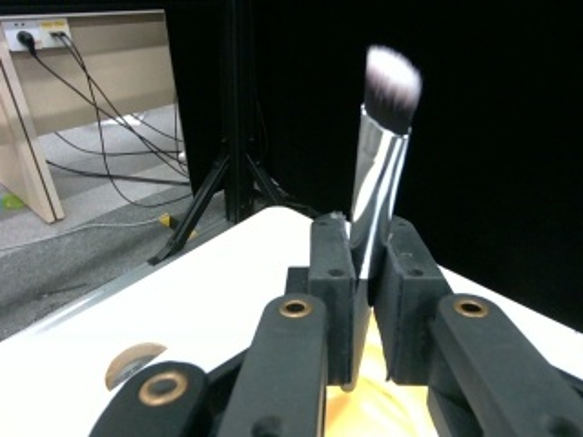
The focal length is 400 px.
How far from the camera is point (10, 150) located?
1436mm

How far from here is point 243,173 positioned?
4.247ft

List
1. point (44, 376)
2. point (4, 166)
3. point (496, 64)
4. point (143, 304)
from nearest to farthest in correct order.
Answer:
point (44, 376), point (143, 304), point (496, 64), point (4, 166)

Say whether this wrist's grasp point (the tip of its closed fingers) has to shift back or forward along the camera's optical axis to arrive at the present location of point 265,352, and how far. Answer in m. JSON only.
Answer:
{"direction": "back", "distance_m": 0.051}

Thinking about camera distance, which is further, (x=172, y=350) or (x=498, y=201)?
(x=498, y=201)

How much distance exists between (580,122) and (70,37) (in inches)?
53.79

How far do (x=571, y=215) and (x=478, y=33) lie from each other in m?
0.337

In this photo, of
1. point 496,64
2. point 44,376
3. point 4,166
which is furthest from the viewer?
point 4,166

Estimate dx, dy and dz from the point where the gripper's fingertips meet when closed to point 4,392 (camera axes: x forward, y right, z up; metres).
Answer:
(0.178, -0.217, -0.113)

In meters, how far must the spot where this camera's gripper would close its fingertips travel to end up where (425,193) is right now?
0.750

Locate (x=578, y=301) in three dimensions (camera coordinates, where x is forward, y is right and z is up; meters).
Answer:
(0.652, 0.506, -0.147)

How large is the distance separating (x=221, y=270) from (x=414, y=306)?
0.344 metres

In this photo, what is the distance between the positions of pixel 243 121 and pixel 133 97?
1.832 ft

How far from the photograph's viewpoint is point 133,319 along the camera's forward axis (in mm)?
350

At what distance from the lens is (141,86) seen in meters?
1.492

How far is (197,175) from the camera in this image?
1351mm

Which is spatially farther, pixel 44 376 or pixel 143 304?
pixel 143 304

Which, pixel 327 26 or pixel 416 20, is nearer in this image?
pixel 416 20

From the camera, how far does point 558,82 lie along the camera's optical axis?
0.562 metres

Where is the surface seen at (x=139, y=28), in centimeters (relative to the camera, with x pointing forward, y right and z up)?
(140.2, -51.8, 65.5)

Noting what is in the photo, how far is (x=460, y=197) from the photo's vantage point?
0.752 m

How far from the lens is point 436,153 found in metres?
0.759

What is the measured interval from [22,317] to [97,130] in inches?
49.16

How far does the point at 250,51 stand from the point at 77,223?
919mm

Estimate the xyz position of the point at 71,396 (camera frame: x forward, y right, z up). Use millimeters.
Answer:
(287, -151, -123)

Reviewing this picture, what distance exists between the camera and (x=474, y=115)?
675mm

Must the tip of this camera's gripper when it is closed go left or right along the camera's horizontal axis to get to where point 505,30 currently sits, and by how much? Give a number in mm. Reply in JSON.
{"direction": "right", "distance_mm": 315}
